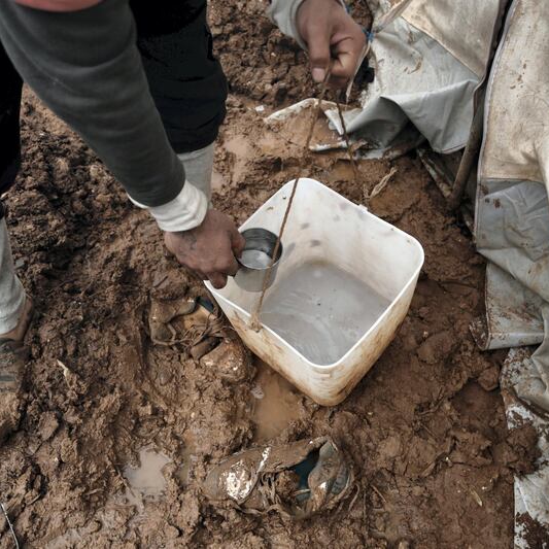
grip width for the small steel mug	7 centimetres.
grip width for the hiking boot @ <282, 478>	12 centimetres.
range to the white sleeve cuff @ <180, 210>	91 centimetres.
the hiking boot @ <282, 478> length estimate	24 centimetres.
